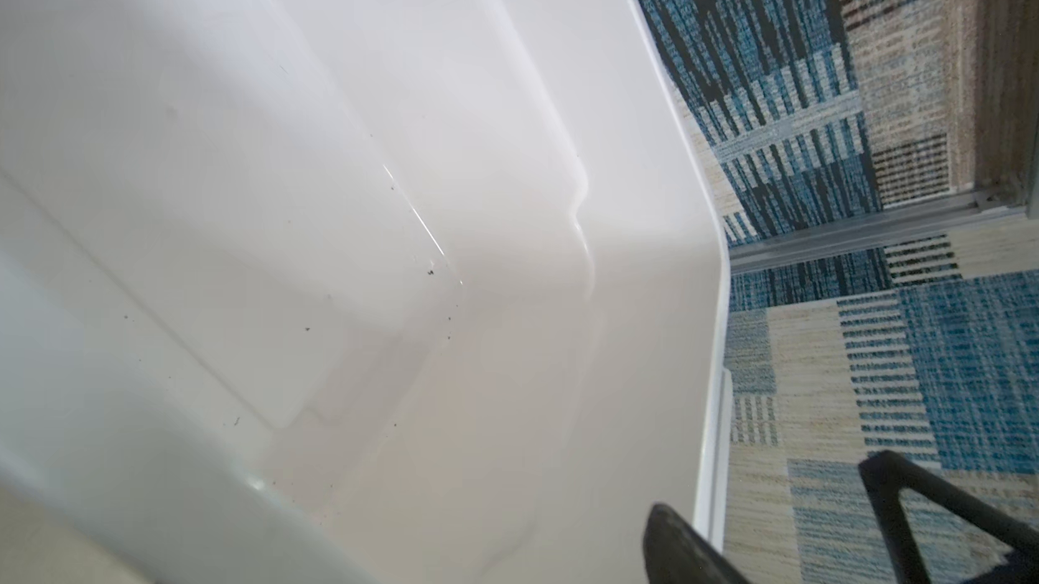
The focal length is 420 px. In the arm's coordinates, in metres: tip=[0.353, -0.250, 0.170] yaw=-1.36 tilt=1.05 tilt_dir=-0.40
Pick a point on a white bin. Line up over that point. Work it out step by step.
White bin: at (305, 258)
Going straight down, the gripper lands at: (225, 486)
Error right in the picture ≈ 0.022 m
Error up in the picture ≈ 0.111 m
Picture right, in the arm's axes = (cos(yaw), sin(yaw)) = (cos(-1.36), sin(-1.36)) = (0.209, -0.978)
Picture up, in the arm's axes = (-sin(yaw), cos(yaw)) = (0.978, 0.209)
Move = error right × picture right + error up × picture up = 0.022 × (0.209, -0.978) + 0.111 × (0.978, 0.209) = (0.113, 0.002) m
Target = tip + move = (0.353, -0.250) + (0.113, 0.002) = (0.466, -0.248) m
Length of the move = √(0.113² + 0.002²) = 0.113 m
Lined up before the move (within 0.02 m)? 0.113 ≥ 0.02, so no
